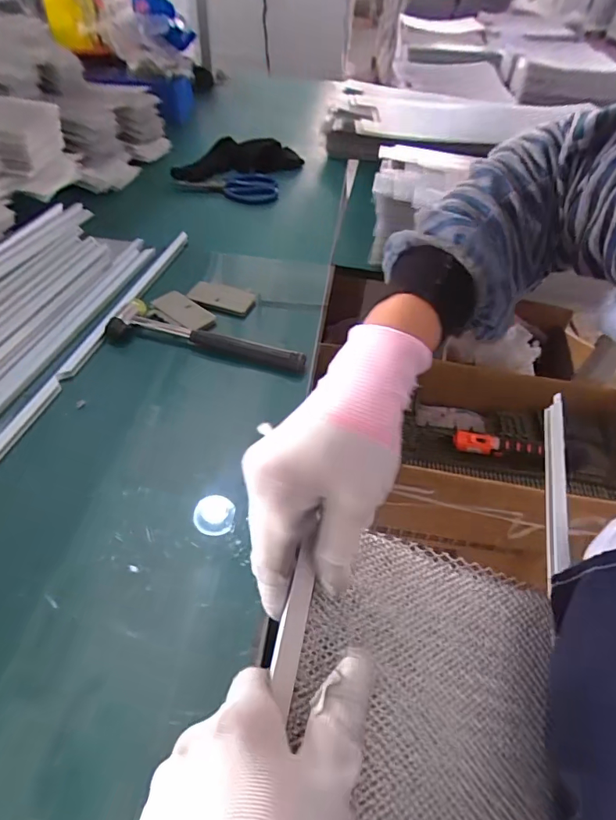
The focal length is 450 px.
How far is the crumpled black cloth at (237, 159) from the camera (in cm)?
93.8
